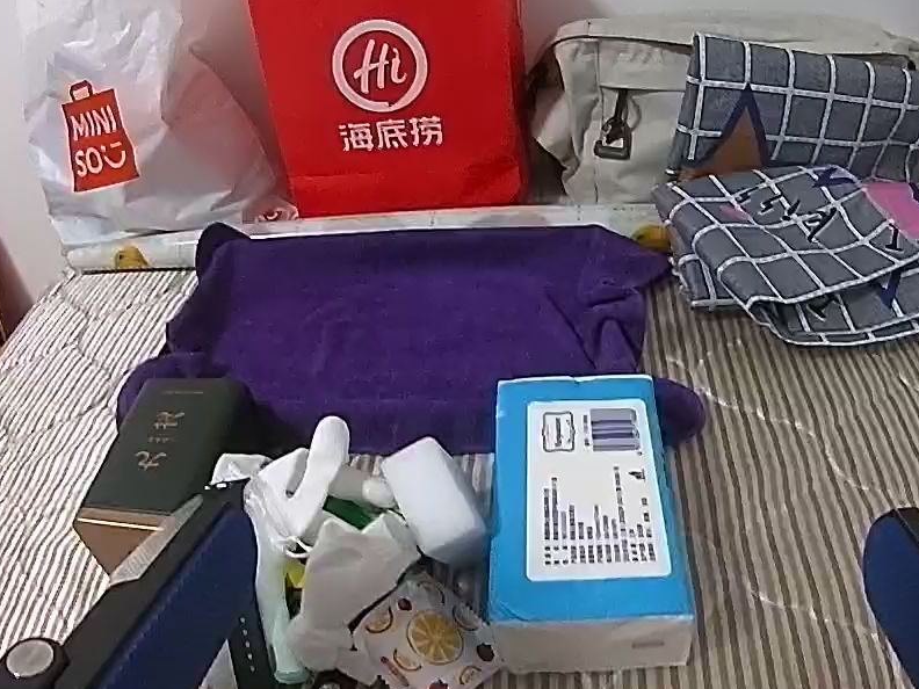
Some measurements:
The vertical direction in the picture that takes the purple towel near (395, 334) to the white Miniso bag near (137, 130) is up.
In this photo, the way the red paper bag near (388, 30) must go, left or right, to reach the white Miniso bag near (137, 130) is left.
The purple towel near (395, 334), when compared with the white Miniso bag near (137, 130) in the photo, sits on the right.
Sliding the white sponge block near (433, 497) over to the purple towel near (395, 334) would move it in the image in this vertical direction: up.
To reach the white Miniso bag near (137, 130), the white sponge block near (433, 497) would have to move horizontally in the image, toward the left.
